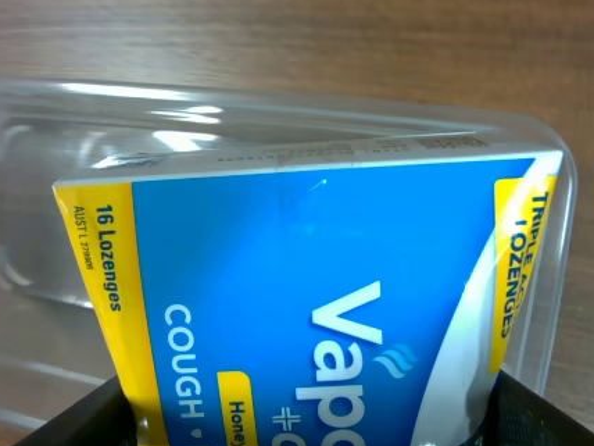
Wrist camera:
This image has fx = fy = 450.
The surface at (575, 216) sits 0.20 m from the camera.
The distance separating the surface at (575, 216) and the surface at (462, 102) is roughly 0.08 m.
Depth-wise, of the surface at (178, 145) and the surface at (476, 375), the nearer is the surface at (476, 375).
